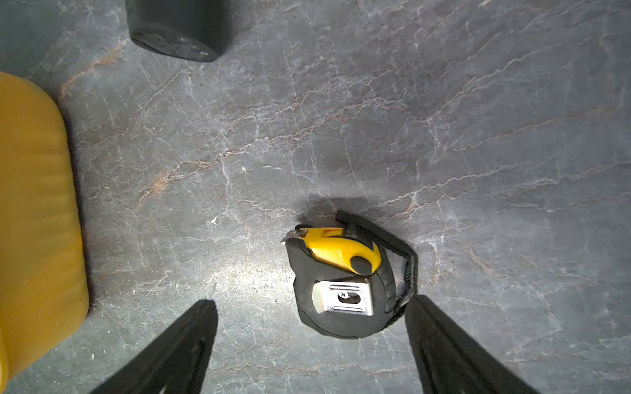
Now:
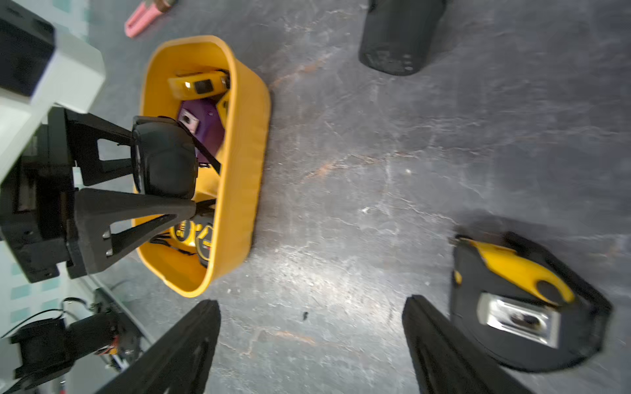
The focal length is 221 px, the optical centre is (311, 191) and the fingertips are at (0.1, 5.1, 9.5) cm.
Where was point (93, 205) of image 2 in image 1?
out of view
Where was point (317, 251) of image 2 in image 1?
[178, 279]
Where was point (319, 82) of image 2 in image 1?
[123, 77]
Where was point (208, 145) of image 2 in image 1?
out of view
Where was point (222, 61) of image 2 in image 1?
out of view
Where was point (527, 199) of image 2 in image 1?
[346, 176]
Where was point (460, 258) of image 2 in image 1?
[290, 255]
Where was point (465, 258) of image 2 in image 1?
[294, 254]
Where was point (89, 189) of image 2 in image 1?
out of view
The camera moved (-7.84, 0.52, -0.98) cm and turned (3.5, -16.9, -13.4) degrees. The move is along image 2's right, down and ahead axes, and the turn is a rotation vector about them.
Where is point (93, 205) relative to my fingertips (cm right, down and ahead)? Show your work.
Same point in image 1: out of view, so can't triangulate
Depth by eye ≈ 14.6 cm
Right of the camera = (x − centre x) × depth ÷ focal length = (93 − 311) × 14.6 ÷ 221 = -14.4 cm
Down from the camera = (y − centre y) × depth ÷ focal length = (205 − 191) × 14.6 ÷ 221 = 0.9 cm
Offset = (right, down, depth) − fingertips = (-14.4, 0.9, 14.6) − (0.1, 5.1, 9.5) = (-14.5, -4.2, 5.1) cm
Between the fingers? no
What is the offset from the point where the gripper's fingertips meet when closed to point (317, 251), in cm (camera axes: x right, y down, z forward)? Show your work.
Same point in image 1: (178, 279)
Lens distortion: small
Corrected for the turn = (178, 279) rotated by (-3.5, 16.9, 13.4) degrees = (238, 260)
Parallax in x = 238 − 317 = -79 px
Pixels from centre = 238 − 311 = -73 px
Depth = (focal length × move right − pixels from centre × move ahead) ÷ parallax = (221 × (-7.84) − (-73) × (-0.98)) ÷ (-79) = (-1732.64 − 71.54) ÷ (-79) = -1804.18 ÷ (-79) = 22.8 cm
Right of the camera ≈ 0.7 cm
Down from the camera ≈ 5.8 cm
Offset = (right, down, depth) − fingertips = (0.7, 5.8, 22.8) − (0.1, 5.1, 9.5) = (0.6, 0.7, 13.3) cm
Between the fingers? no
